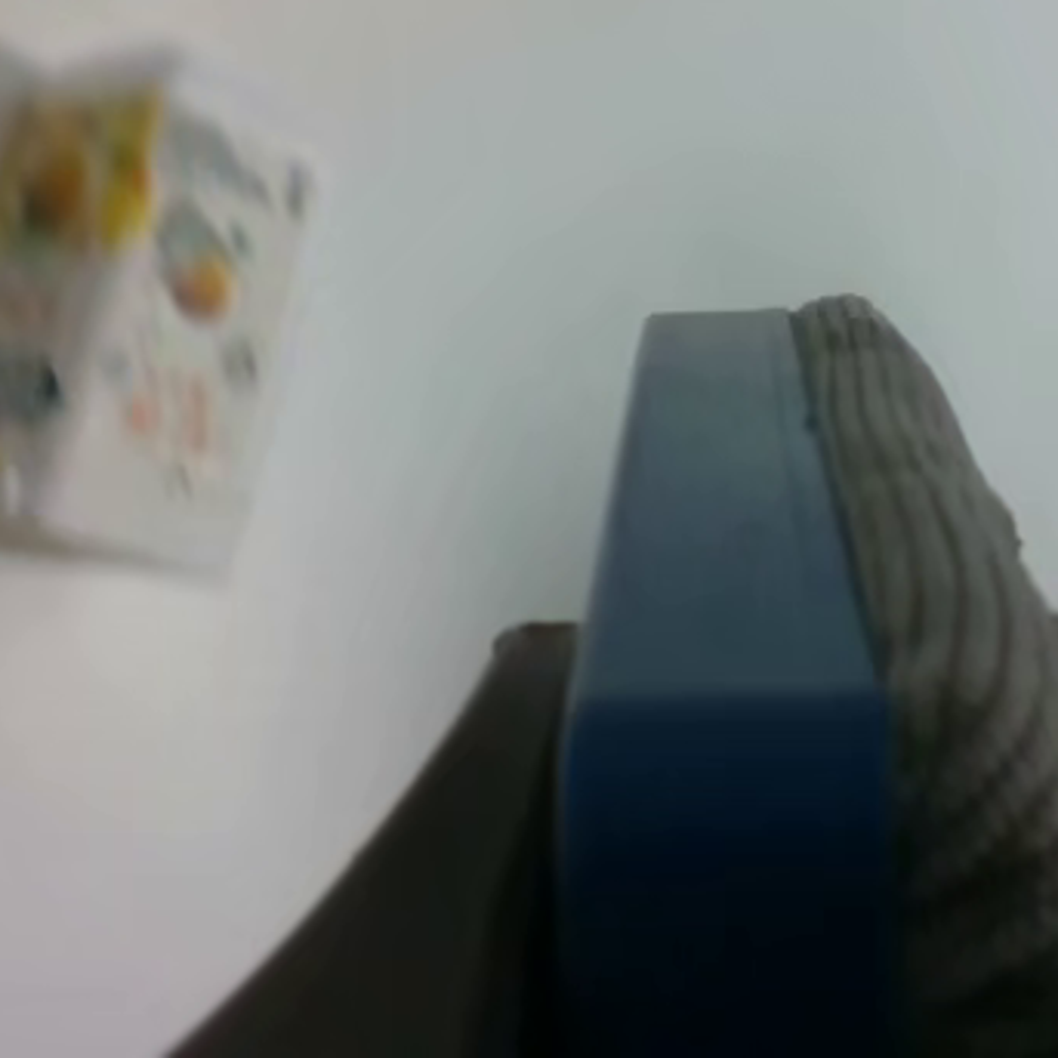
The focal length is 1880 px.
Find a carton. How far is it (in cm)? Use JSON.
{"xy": [103, 334], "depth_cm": 29.6}
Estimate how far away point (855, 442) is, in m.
0.119
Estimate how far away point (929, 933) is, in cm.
8.3
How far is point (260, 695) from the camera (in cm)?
36.7
